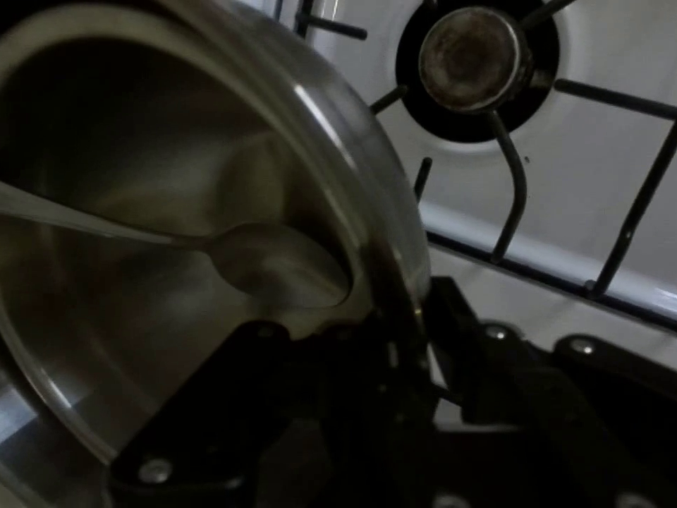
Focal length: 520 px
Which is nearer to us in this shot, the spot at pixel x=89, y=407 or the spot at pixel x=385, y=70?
The spot at pixel x=89, y=407.
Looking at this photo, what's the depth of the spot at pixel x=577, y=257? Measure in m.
Around 0.327 m.
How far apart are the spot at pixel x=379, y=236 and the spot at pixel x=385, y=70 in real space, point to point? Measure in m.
Around 0.254 m.
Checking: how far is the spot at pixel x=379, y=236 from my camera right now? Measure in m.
Around 0.119 m.
